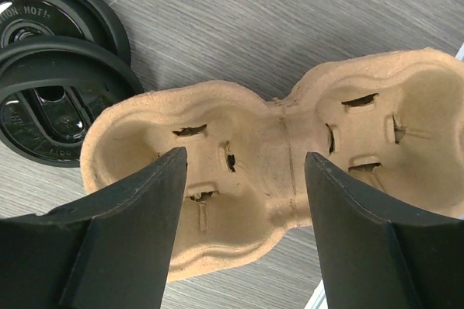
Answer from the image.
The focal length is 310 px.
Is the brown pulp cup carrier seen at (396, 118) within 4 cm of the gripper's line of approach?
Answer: No
